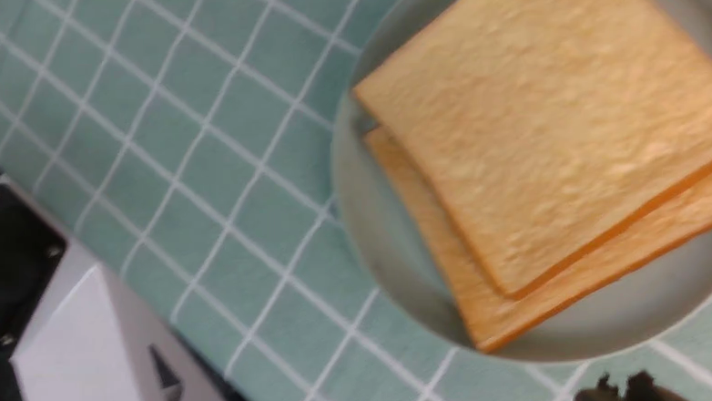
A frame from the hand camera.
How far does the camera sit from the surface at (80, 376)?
About 0.533 metres.
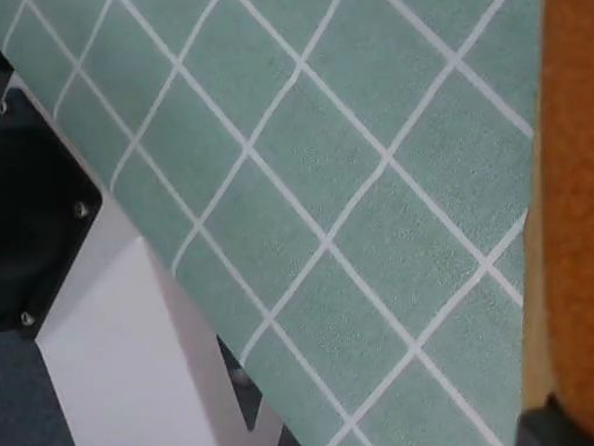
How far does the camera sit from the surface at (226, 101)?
About 0.392 metres.
